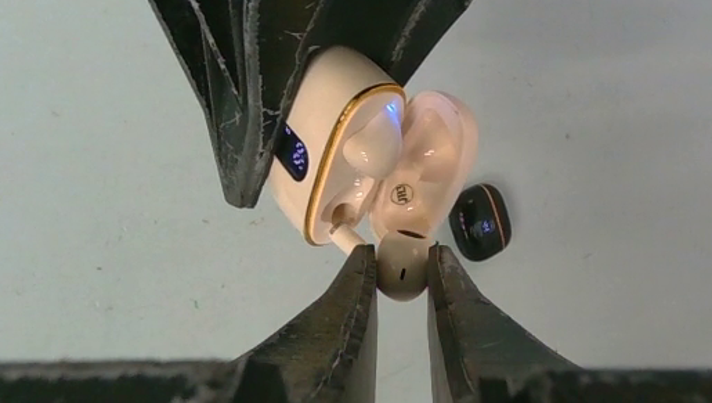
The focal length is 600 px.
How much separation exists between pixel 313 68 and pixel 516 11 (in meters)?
0.348

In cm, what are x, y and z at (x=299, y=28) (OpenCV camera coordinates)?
(-1.2, -3.7, 12.9)

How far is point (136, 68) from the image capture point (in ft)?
1.101

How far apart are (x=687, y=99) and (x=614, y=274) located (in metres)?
0.191

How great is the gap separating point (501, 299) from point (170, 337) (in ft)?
0.796

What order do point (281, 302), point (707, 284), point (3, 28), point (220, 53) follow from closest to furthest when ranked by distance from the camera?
point (220, 53) → point (3, 28) → point (281, 302) → point (707, 284)

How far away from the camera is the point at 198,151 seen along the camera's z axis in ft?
1.158

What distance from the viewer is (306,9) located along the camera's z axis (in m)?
0.125

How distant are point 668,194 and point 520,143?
0.191 meters

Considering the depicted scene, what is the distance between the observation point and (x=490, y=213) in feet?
1.376

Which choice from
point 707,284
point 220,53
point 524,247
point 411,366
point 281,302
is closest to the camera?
point 220,53

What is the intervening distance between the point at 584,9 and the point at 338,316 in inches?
18.23

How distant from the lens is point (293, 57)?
0.136m

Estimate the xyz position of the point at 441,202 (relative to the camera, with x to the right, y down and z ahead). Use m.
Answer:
(0.024, 0.000, 0.161)

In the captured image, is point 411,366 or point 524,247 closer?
point 411,366

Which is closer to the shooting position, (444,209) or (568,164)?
(444,209)

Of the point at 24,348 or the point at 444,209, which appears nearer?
the point at 444,209

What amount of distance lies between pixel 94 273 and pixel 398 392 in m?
0.215

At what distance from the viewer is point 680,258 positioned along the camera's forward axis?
1.818 feet

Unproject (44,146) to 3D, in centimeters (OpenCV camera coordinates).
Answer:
(-16.0, -2.9, 32.0)

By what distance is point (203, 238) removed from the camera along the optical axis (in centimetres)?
35.7

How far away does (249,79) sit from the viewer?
0.139 metres

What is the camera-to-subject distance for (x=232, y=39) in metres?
0.153
